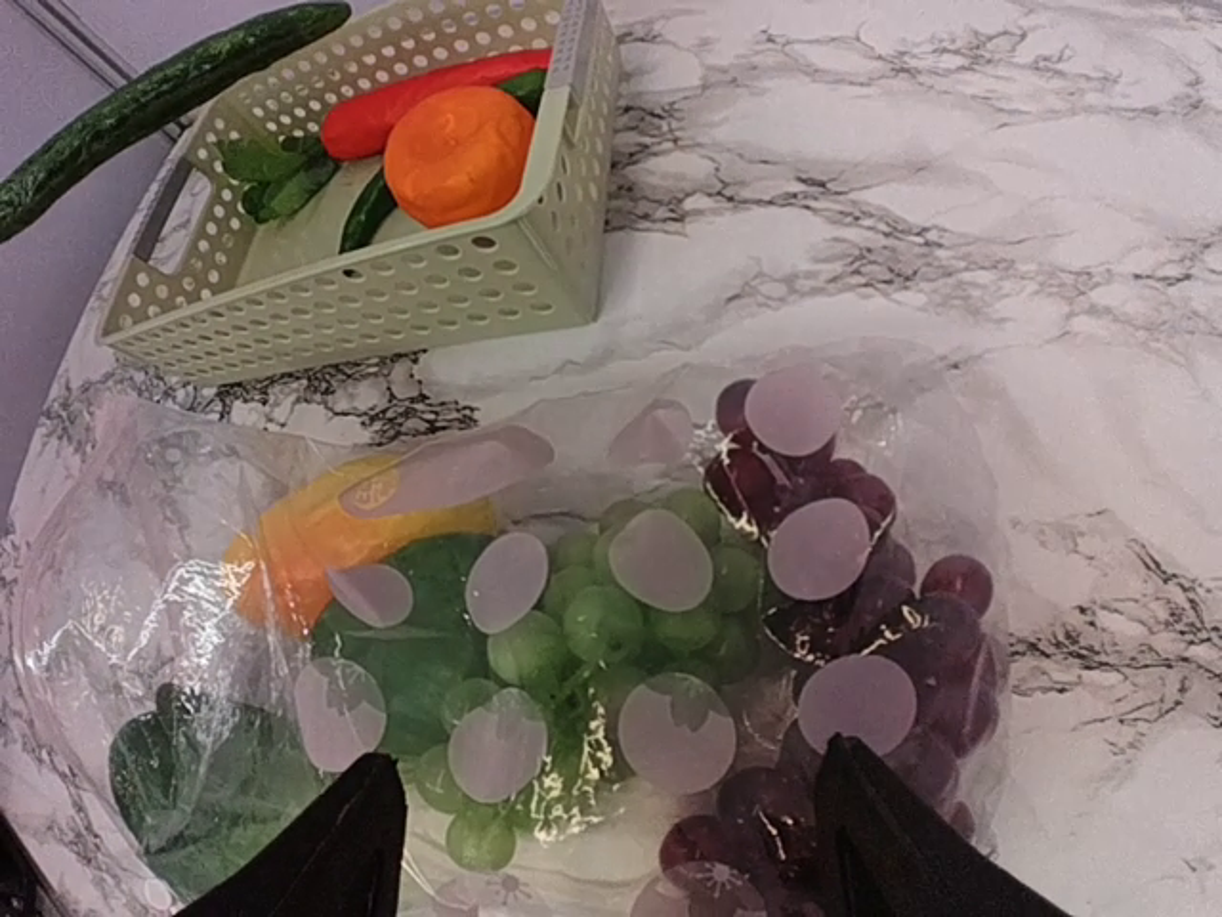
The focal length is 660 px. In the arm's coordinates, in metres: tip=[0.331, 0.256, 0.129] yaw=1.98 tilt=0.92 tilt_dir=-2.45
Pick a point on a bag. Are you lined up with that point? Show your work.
Bag: at (608, 612)
Going straight down, the gripper lands at: (661, 768)
Offset right in the picture ≈ -0.013 m
Offset up in the picture ≈ 0.034 m
Picture right, in the arm's axes = (cos(yaw), sin(yaw)) = (cos(1.98), sin(1.98)) = (-0.398, 0.917)
Picture up, in the arm's axes = (-sin(yaw), cos(yaw)) = (-0.917, -0.398)
Move = offset right · picture right + offset up · picture up = -0.013 · (-0.398, 0.917) + 0.034 · (-0.917, -0.398) = (-0.026, -0.025) m
New position = tip + move = (0.331, 0.256) + (-0.026, -0.025) = (0.305, 0.231) m
Length of the move = √((-0.026)² + (-0.025)²) = 0.036 m
Lined up (within 0.02 m)? 0.036 ≥ 0.02, so no
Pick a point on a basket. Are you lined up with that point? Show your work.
Basket: at (260, 300)
Going straight down, the gripper lands at: (661, 768)
Offset right in the picture ≈ -0.175 m
Offset up in the picture ≈ 0.173 m
Picture right, in the arm's axes = (cos(yaw), sin(yaw)) = (cos(1.98), sin(1.98)) = (-0.398, 0.917)
Picture up, in the arm's axes = (-sin(yaw), cos(yaw)) = (-0.917, -0.398)
Move = offset right · picture right + offset up · picture up = -0.175 · (-0.398, 0.917) + 0.173 · (-0.917, -0.398) = (-0.089, -0.229) m
New position = tip + move = (0.331, 0.256) + (-0.089, -0.229) = (0.242, 0.027) m
Length of the move = √((-0.089)² + (-0.229)²) = 0.246 m
Lined up (within 0.02 m)? 0.246 ≥ 0.02, so no
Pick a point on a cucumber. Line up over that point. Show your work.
Cucumber: at (201, 71)
Going straight down, the gripper lands at: (661, 768)
Offset right in the picture ≈ -0.171 m
Offset up in the picture ≈ 0.249 m
Picture right, in the arm's axes = (cos(yaw), sin(yaw)) = (cos(1.98), sin(1.98)) = (-0.398, 0.917)
Picture up, in the arm's axes = (-sin(yaw), cos(yaw)) = (-0.917, -0.398)
Move = offset right · picture right + offset up · picture up = -0.171 · (-0.398, 0.917) + 0.249 · (-0.917, -0.398) = (-0.160, -0.256) m
New position = tip + move = (0.331, 0.256) + (-0.160, -0.256) = (0.171, 0.000) m
Length of the move = √((-0.160)² + (-0.256)²) = 0.302 m
Lined up already (within 0.02 m)? 0.302 ≥ 0.02, so no
